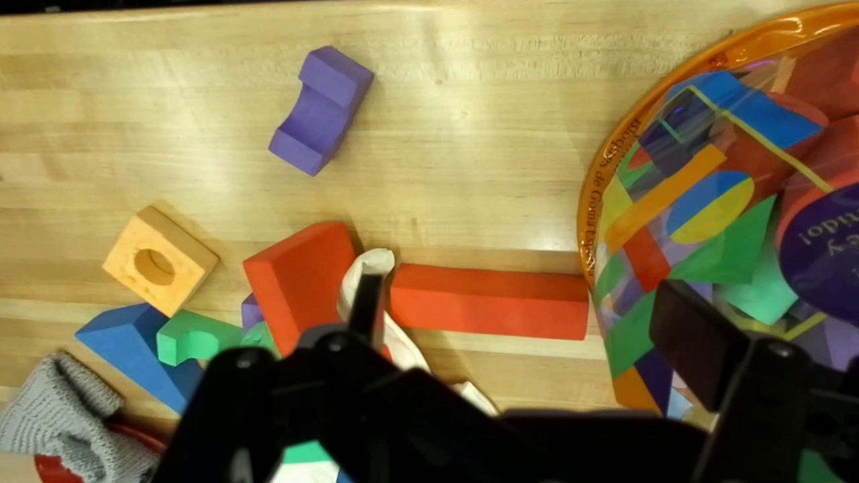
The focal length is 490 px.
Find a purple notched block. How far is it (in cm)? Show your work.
Position in the image: (321, 110)
Endpoints: (298, 99), (350, 125)
Size in pixels = sqrt((350 - 298)^2 + (125 - 99)^2) = 58 px
Actual size: about 4.0 cm
Depth = focal length * actual size / size in pixels = 490 * 4.0 / 58 = 33.8 cm
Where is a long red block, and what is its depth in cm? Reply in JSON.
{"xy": [490, 302], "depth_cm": 37.1}
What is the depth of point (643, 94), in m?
0.324
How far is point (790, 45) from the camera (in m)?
0.286
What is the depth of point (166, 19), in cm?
35.1
